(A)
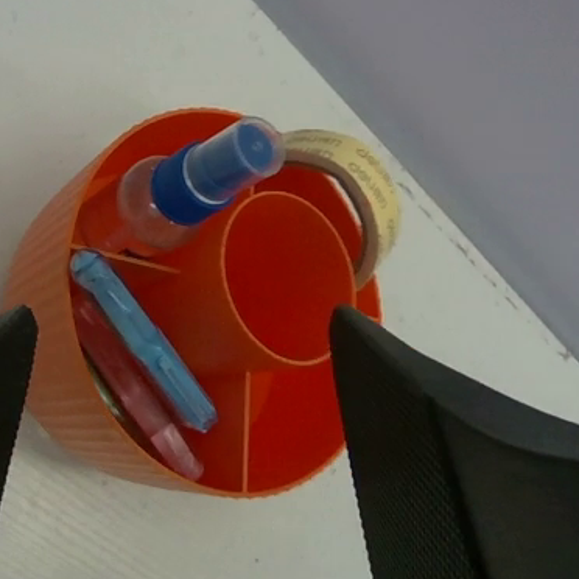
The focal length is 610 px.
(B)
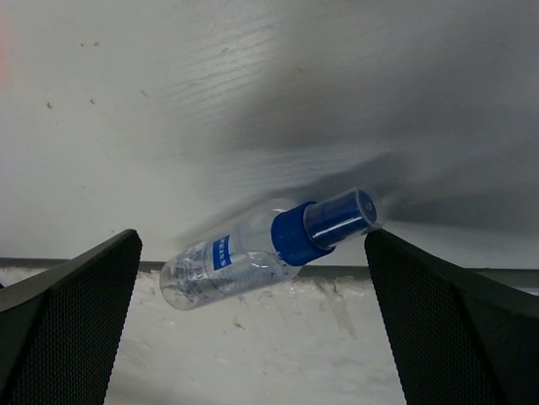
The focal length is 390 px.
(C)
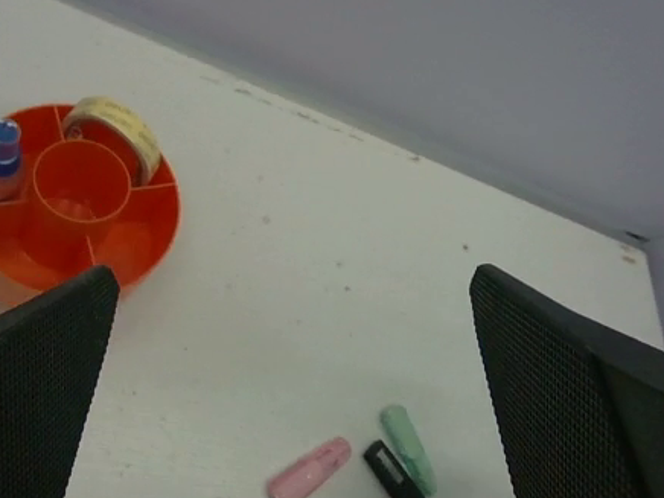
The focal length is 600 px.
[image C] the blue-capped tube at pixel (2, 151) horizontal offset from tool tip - left: 17.4 cm
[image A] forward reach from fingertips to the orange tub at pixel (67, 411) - 2.0 cm
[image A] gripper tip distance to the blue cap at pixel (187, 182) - 5.2 cm
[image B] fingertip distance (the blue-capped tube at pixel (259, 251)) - 1.4 cm
